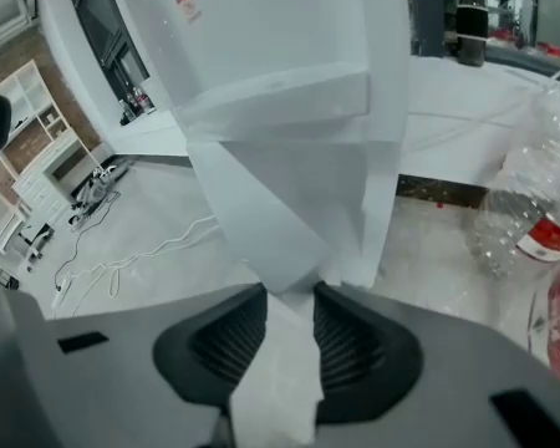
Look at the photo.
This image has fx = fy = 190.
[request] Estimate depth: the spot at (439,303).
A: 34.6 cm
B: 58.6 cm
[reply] A: 34.6 cm
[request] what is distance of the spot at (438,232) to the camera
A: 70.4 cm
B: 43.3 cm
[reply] B: 43.3 cm
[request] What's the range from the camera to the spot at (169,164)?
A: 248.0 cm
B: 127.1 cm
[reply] B: 127.1 cm
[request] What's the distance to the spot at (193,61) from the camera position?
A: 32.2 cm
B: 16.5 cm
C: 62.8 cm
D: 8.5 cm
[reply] B: 16.5 cm
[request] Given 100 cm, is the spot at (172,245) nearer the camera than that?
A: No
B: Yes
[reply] B: Yes
